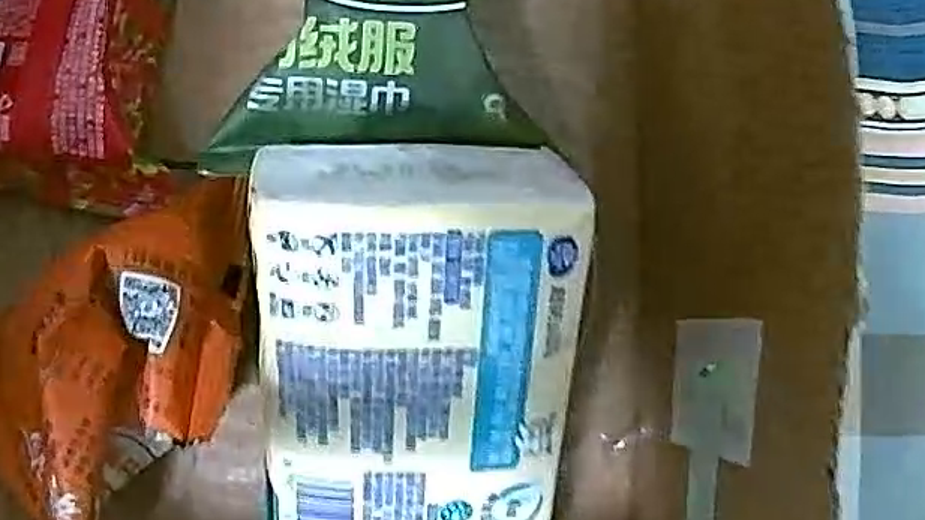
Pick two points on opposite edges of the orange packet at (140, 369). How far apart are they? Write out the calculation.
Real size ≈ 5.3 cm
Edge pixels: (42, 270), (208, 439)
Size in pixels = √((208 - 42)² + (439 - 270)²) = 237 px
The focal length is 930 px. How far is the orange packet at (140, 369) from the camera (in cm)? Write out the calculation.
Distance = focal length · real size / size in pixels = 930 · 5.3 / 237 = 20.8 cm
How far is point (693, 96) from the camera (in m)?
0.203
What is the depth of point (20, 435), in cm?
21.6
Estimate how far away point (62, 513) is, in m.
0.200
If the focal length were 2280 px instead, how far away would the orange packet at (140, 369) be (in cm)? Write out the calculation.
Distance = focal length · real size / size in pixels = 2280 · 5.3 / 237 = 51.0 cm
